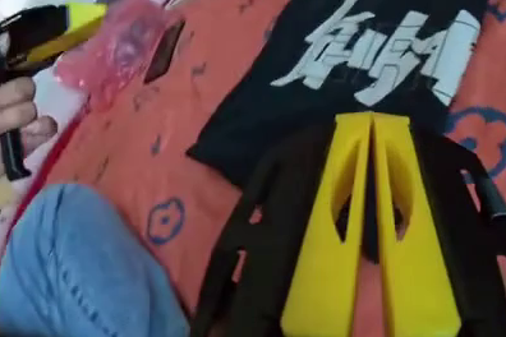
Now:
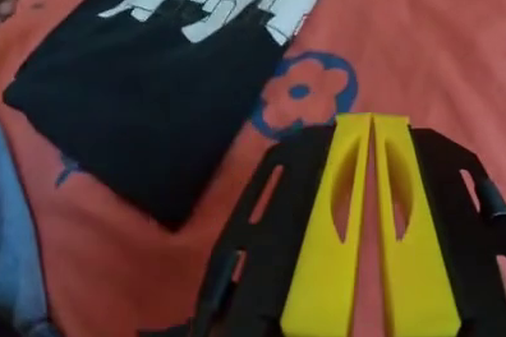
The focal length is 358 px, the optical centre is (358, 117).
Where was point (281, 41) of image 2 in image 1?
[446, 101]
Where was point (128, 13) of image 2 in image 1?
[300, 81]
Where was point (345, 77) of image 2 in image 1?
[505, 128]
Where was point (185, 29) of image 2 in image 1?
[358, 95]
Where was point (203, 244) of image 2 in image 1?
hidden
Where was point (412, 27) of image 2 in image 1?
out of view
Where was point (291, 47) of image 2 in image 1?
[455, 105]
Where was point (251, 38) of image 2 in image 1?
[421, 101]
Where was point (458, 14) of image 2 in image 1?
out of view
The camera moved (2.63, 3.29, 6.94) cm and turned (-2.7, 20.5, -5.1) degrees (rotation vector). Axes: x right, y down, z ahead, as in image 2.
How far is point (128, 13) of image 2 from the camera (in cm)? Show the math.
Same point in image 1: (300, 81)
Lens distortion: too large to triangulate
Depth by eye ≈ 34.3 cm
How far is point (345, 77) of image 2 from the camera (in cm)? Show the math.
Same point in image 1: (505, 128)
Lens distortion: too large to triangulate
Depth by eye ≈ 27.5 cm
